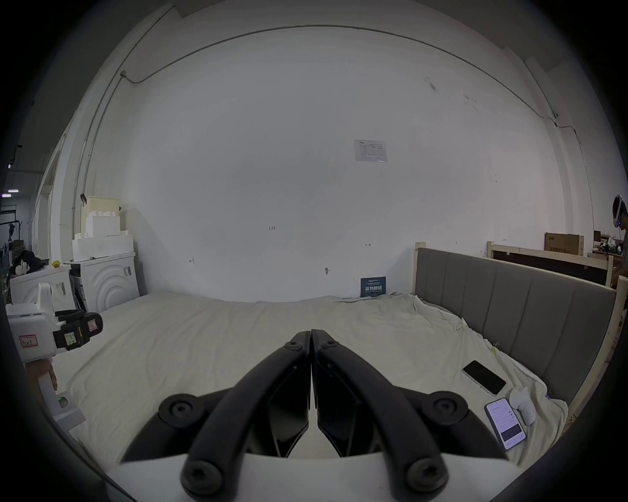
The estimated depth of the surface at [455, 346] from the camera is 0.465 m.
The camera's distance to the surface at [405, 242] comes out to 1.150 m.
Measured from the camera, the surface at [355, 141] is 1.087 m away.
The range from the camera to the surface at [178, 207] is 1.137 m.
The surface at [378, 149] lies at a distance from the surface at [405, 242] of about 0.655 m.
The distance of the surface at [178, 207] from the surface at [159, 185] is about 0.331 m.
The segment joining the surface at [455, 346] and the surface at [355, 141] has a length of 1.255 m.
